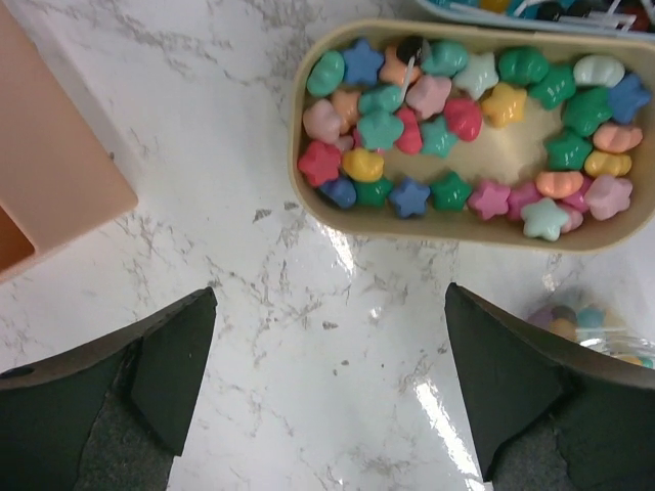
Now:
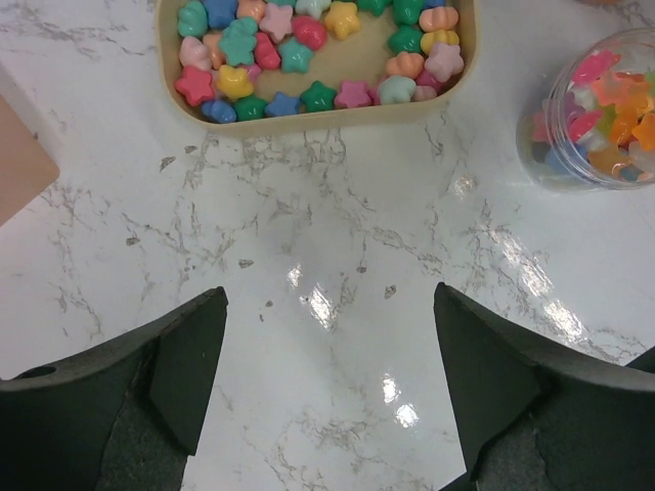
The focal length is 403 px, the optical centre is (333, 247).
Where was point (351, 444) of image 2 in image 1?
[392, 474]
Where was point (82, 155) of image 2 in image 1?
[165, 188]
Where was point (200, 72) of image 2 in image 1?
[328, 148]
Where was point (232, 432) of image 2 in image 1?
[289, 450]
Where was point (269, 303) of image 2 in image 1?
[345, 362]
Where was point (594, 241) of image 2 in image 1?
out of view
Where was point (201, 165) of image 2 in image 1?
[299, 224]
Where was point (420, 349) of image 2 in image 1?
hidden
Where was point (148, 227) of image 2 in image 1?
[233, 274]
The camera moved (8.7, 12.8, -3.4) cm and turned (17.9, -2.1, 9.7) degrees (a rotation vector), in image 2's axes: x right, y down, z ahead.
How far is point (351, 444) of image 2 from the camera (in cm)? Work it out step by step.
In image 1: (392, 474)
Lens distortion: small
With the camera's turn undone = (392, 474) rotated by (-17.9, 2.1, -9.7) degrees = (487, 666)
Parallax in y = 666 - 444 = 222 px
Pixels from centre = 666 - 247 = 419 px
Depth = (focal length * move down - pixels from centre * move ahead) / parallax = (403 * 12.8 - 419 * (-3.4)) / 222 = (5158.4 - (-1424.6)) / 222 = 6583 / 222 = 29.7 cm
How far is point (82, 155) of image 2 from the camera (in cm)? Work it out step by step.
In image 1: (165, 188)
Lens distortion: small
With the camera's turn undone = (165, 188) rotated by (-17.9, 2.1, -9.7) degrees = (183, 342)
Parallax in y = 342 - 155 = 187 px
Pixels from centre = 342 - 247 = 95 px
Depth = (focal length * move down - pixels from centre * move ahead) / parallax = (403 * 12.8 - 95 * (-3.4)) / 187 = (5158.4 - (-323)) / 187 = 5481.4 / 187 = 29.3 cm
